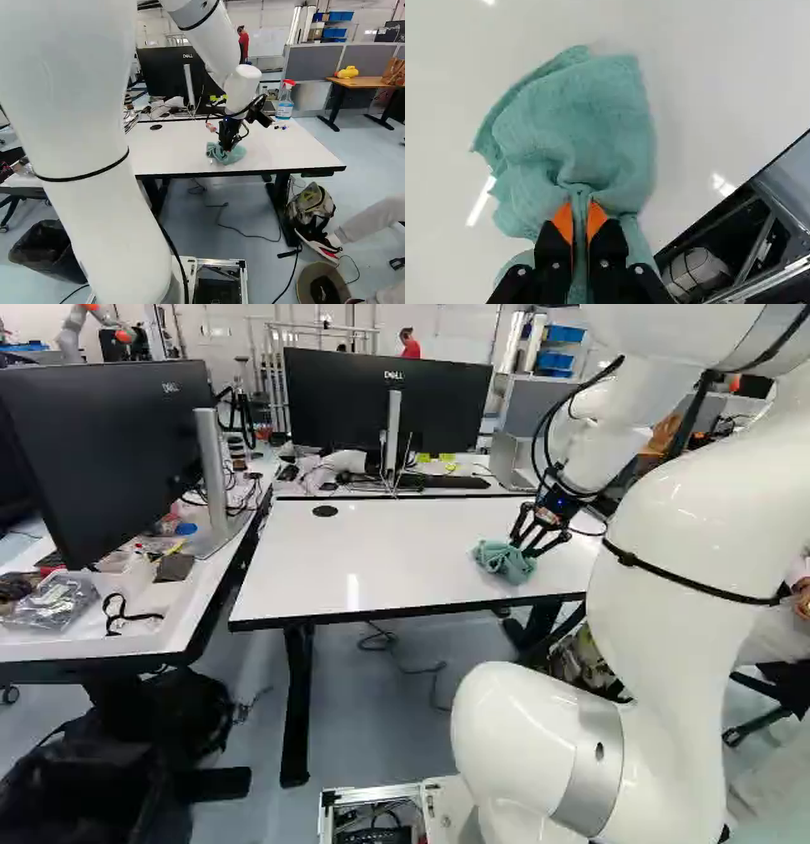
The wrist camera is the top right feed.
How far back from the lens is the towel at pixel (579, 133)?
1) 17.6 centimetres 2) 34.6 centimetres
1
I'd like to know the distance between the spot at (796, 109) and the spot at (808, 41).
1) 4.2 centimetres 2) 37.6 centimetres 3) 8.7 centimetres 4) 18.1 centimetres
1
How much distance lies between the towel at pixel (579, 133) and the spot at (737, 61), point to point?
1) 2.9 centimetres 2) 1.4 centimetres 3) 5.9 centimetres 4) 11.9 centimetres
4
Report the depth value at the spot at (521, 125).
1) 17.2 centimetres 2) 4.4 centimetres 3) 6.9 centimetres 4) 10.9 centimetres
1
